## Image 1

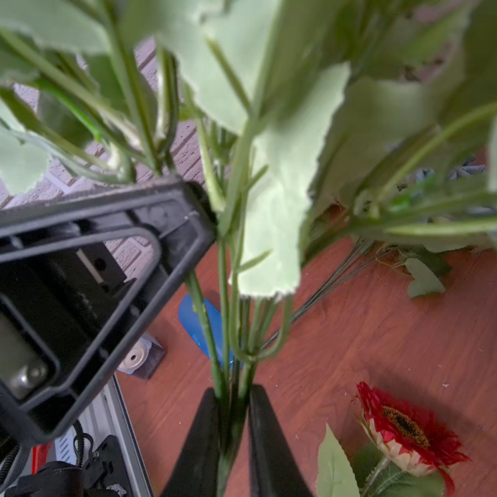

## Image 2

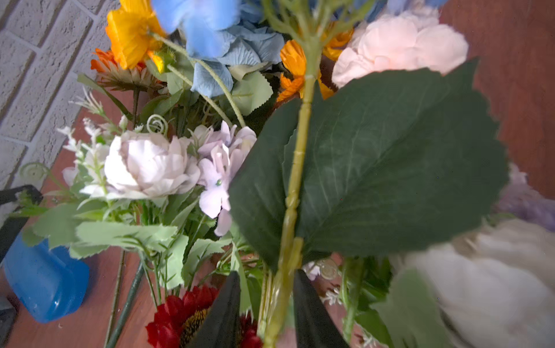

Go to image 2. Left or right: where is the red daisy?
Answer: left
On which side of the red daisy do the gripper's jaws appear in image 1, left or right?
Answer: left
